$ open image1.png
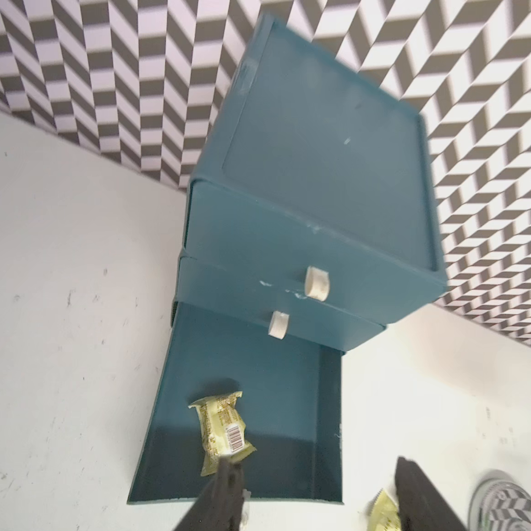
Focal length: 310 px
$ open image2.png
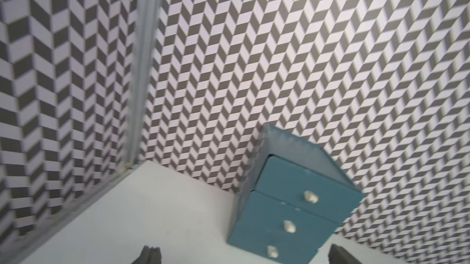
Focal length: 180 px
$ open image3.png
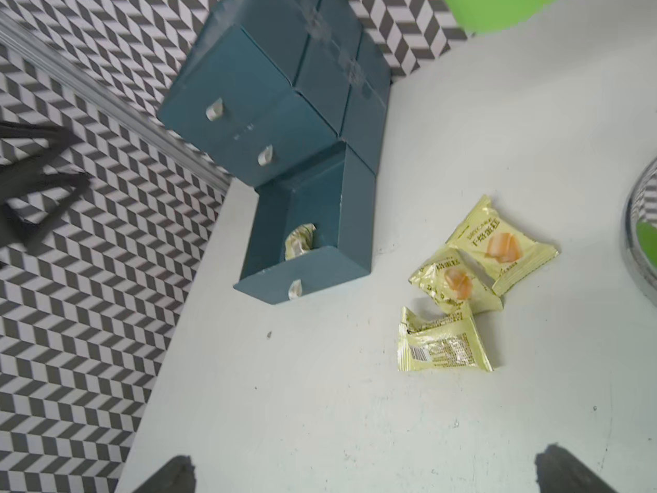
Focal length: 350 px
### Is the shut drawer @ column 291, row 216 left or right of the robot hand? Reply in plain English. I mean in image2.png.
Measured against the claw, the shut drawer @ column 291, row 216 lies right.

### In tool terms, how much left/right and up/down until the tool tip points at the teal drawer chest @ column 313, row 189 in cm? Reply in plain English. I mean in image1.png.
The sideways and vertical offset from the gripper's axis to the teal drawer chest @ column 313, row 189 is 1.0 cm right and 5.2 cm up.

